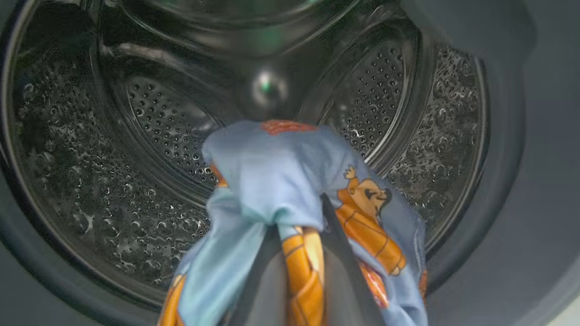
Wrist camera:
1. Could you estimate how far the point at (41, 325) is from the camera? (Unit: millimetres)
That's 140mm.
2. Looking at this photo, what's the depth of the point at (117, 321)? (Unit: millimetres)
I'd say 174mm.
3. what depth is the point at (79, 275) at
(Unit: millimetres)
Somewhere near 176mm.
